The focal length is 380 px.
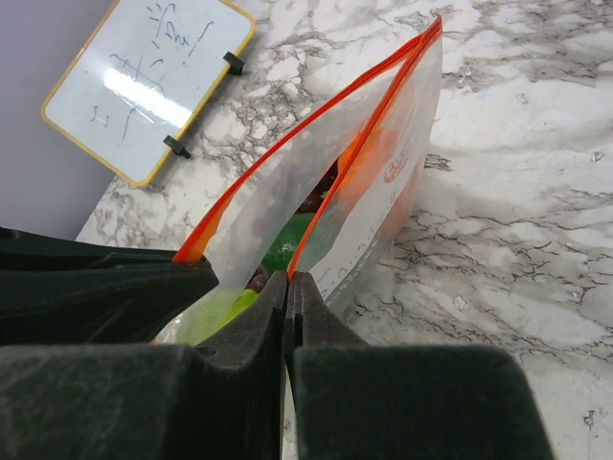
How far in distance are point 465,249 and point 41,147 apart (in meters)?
0.648

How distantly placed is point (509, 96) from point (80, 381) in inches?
14.66

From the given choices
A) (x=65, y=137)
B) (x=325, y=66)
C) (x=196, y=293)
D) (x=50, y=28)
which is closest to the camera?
(x=196, y=293)

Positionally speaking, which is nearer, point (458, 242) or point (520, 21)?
point (458, 242)

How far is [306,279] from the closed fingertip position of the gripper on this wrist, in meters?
0.018

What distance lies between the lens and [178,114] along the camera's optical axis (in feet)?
1.774

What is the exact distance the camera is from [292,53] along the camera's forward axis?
0.514 metres

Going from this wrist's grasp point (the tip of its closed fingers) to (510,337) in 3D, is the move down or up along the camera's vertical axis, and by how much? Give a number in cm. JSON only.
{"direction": "down", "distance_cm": 5.5}

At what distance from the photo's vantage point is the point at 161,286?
0.515ft

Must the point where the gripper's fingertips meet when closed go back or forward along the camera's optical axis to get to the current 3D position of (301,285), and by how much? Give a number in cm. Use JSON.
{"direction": "back", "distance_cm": 2.5}

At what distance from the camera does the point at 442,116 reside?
0.351 m

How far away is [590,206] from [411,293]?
0.140m

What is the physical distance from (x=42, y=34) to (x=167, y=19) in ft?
0.604

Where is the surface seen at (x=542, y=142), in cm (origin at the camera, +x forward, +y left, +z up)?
(29.4, -18.5, 7.0)

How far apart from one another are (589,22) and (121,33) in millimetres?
584

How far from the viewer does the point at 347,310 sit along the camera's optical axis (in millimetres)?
330

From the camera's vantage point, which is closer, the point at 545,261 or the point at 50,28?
the point at 545,261

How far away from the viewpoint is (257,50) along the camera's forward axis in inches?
22.21

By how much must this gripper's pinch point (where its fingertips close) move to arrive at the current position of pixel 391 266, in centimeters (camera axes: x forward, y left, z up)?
(17.4, -7.8, -1.2)

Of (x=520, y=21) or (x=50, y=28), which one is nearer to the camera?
(x=520, y=21)

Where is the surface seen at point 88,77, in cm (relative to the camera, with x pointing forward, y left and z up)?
(55.7, 32.8, 23.1)

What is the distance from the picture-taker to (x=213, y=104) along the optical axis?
572 millimetres

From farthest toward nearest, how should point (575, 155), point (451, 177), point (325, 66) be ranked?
point (325, 66), point (451, 177), point (575, 155)

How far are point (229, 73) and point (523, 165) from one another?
45.0cm

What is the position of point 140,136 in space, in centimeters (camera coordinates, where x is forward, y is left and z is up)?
(54.3, 24.3, 13.8)

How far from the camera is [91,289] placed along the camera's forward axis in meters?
0.137

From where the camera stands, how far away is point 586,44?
304 mm
